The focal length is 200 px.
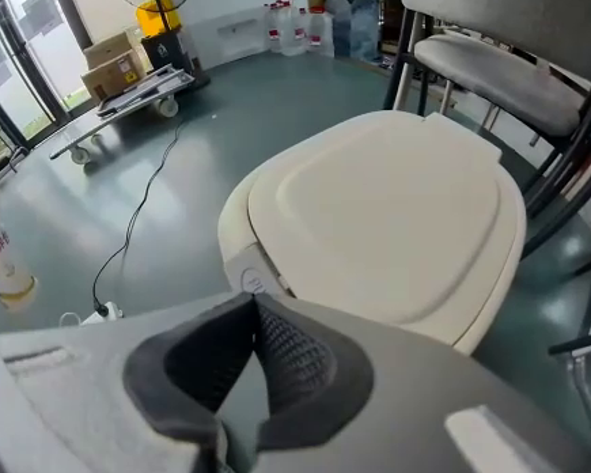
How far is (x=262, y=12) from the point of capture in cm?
135.8

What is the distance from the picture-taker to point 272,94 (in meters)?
1.109

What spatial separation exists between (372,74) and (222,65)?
154.4 centimetres

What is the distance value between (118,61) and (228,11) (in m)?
1.289

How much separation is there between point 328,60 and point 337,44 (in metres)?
1.054

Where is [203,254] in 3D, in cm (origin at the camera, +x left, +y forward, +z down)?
(27.6, 58.9, 6.3)

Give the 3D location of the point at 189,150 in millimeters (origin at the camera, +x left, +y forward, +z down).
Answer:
(515, 854, -413)

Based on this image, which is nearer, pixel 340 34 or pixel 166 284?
pixel 166 284

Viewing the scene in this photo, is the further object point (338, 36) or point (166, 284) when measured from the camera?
point (338, 36)

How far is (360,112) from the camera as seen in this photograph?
94.8 centimetres

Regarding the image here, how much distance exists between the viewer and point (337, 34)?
1.838 m

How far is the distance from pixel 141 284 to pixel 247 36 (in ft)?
8.326

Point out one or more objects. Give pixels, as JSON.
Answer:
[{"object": "bin", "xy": [390, 205]}]

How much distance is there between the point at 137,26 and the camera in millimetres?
1064

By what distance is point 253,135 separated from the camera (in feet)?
2.892

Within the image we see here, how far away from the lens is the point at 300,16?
1.291 metres

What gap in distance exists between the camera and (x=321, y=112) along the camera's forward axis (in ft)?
3.151

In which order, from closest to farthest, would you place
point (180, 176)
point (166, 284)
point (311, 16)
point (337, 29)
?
1. point (166, 284)
2. point (180, 176)
3. point (311, 16)
4. point (337, 29)
